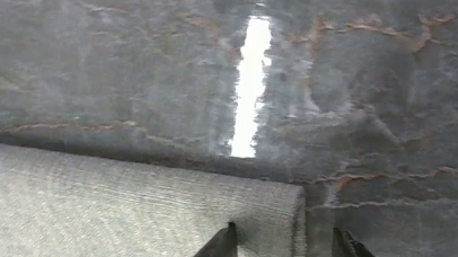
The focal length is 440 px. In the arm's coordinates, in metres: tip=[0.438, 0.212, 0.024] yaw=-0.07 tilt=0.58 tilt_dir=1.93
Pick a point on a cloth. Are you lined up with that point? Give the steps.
Cloth: at (47, 238)
Where the gripper would land: (285, 237)
Offset right in the image ≈ -0.106 m
Offset up in the image ≈ -0.015 m
Image right, in the arm's axes = (cos(yaw), sin(yaw)) = (cos(-0.07), sin(-0.07)) = (0.998, -0.070)
Image up, in the arm's axes = (-sin(yaw), cos(yaw)) = (0.070, 0.998)
Move = offset right × image right + offset up × image up = -0.106 × (0.998, -0.070) + (-0.015) × (0.070, 0.998) = (-0.107, -0.008) m
New position = tip + move = (0.438, 0.212) + (-0.107, -0.008) = (0.331, 0.204) m
Length of the move = √((-0.107)² + (-0.008)²) = 0.107 m
Lined up (within 0.02 m)? 0.107 ≥ 0.02, so no
